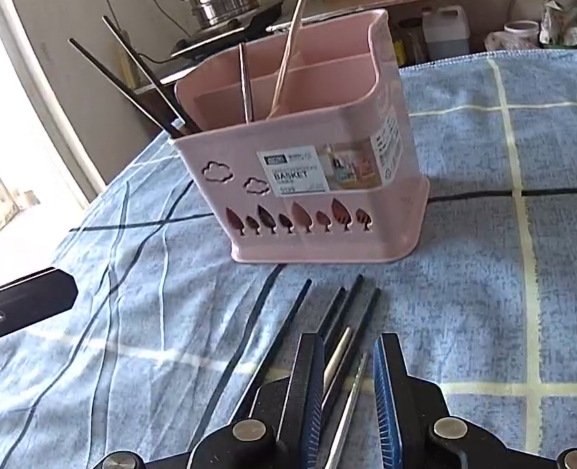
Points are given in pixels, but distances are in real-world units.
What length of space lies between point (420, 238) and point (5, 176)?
419.8 centimetres

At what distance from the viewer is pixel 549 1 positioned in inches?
39.78

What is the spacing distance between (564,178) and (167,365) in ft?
1.007

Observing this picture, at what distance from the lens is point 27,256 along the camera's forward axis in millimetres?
2506

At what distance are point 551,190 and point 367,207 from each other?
5.35 inches

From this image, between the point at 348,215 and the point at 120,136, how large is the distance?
1445 mm

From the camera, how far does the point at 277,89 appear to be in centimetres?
26.5

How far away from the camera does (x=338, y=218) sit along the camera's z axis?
271 mm

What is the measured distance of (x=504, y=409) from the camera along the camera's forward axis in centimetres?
16.0

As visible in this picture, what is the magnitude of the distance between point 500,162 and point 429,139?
3.27 inches

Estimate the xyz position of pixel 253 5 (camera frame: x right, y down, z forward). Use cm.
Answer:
(-14.5, -81.2, 135.4)

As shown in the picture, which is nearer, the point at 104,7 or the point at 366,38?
the point at 366,38

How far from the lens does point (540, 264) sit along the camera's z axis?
21.1 cm

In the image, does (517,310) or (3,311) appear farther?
(517,310)

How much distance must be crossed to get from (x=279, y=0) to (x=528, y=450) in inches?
68.38

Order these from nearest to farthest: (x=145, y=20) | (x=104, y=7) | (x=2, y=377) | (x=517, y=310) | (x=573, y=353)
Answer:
(x=573, y=353), (x=517, y=310), (x=2, y=377), (x=104, y=7), (x=145, y=20)

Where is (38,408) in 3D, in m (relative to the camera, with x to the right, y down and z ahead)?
(-0.204, 0.135, 0.276)

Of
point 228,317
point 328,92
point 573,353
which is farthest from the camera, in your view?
point 228,317

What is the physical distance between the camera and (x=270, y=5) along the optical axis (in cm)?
137.6

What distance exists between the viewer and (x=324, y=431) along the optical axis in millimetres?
191

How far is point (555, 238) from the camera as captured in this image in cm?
22.2

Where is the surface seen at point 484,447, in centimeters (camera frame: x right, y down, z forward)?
(3.6, 4.1, 6.8)

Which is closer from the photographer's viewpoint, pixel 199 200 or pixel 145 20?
pixel 199 200
